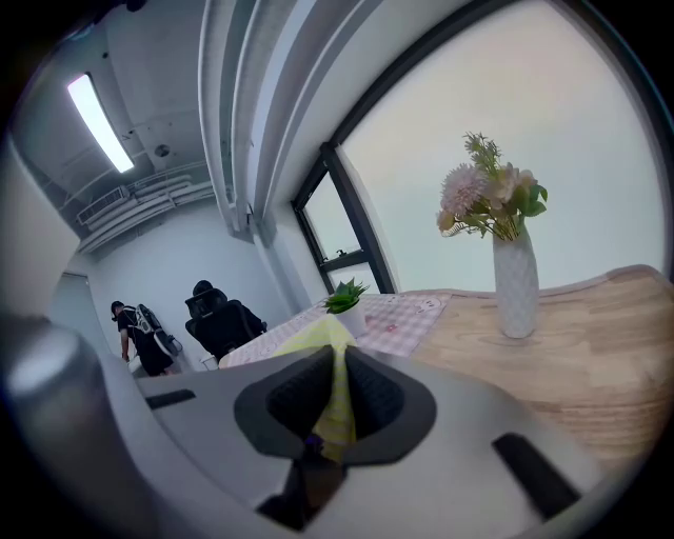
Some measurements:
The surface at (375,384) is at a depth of 7.1 cm.
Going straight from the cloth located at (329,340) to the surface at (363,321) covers 35.8 cm.
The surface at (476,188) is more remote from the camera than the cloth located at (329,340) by 2.9 cm.
